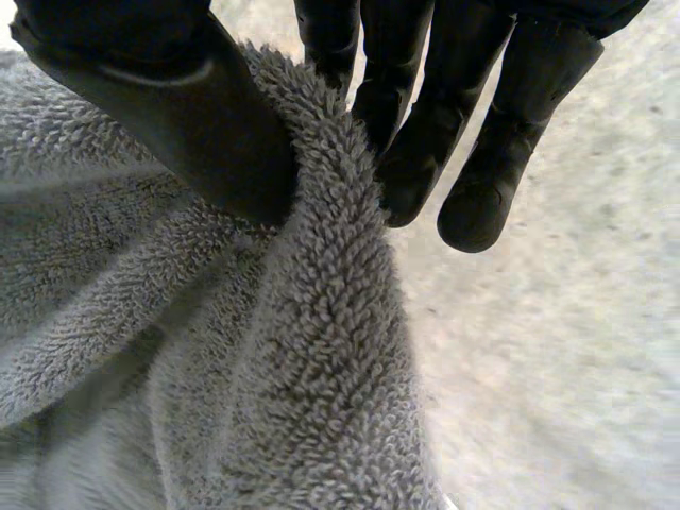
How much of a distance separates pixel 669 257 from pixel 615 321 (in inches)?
3.51

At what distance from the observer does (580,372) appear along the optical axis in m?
0.492

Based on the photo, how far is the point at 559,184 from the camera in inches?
19.98

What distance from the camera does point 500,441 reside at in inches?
20.90

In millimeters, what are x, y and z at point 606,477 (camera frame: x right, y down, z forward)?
(311, 261, 477)

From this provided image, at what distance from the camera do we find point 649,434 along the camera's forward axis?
1.508 ft

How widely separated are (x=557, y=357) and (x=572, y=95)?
319 millimetres

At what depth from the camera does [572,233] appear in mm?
500

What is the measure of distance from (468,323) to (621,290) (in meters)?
0.178

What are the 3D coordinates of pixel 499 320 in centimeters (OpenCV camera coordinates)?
(21.0, 8.8, 53.6)

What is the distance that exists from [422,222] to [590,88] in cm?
25.6

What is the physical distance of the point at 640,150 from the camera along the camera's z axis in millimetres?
470

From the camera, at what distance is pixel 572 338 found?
497mm

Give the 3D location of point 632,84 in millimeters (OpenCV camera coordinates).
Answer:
(340, -191, 475)

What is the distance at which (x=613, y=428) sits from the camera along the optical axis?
0.475m

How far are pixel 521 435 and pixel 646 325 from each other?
0.641 ft

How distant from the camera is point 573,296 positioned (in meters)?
0.498

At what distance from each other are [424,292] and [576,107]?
297 millimetres
